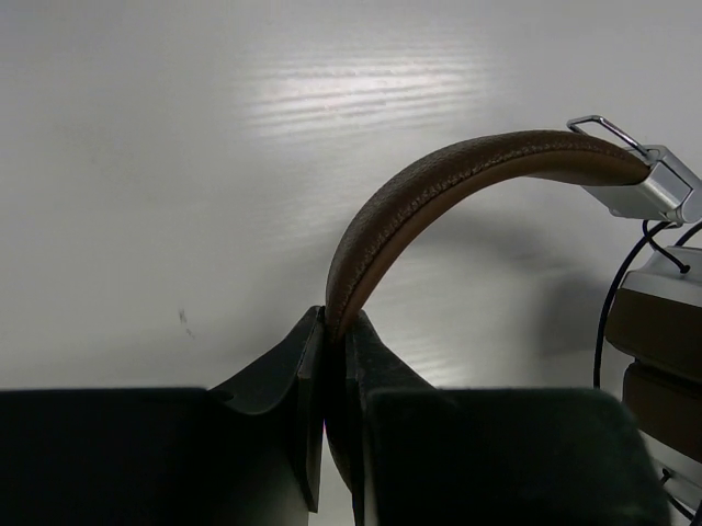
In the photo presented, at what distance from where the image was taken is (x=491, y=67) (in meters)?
0.199

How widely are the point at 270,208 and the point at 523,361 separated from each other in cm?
14.6

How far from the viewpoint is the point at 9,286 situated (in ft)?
0.543

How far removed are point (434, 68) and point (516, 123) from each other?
0.047 metres

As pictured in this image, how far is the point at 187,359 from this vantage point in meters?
0.183

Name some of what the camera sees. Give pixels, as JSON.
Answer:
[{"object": "brown band", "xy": [461, 182]}]

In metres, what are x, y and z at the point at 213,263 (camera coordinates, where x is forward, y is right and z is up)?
(0.181, -0.059, 0.002)

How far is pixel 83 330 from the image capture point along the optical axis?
17.3cm

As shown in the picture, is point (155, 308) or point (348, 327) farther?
point (155, 308)

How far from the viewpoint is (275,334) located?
19.0 centimetres

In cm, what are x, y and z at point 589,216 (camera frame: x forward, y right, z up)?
(21.8, 12.0, 2.7)

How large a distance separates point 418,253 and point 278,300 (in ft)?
0.222

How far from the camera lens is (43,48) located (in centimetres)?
16.0

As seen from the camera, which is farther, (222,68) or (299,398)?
(222,68)

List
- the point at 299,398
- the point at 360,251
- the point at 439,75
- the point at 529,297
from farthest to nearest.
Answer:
the point at 529,297 > the point at 439,75 > the point at 360,251 > the point at 299,398

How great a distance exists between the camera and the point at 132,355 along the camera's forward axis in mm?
178

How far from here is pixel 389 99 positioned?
19.0 cm

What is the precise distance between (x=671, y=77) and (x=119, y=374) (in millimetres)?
302
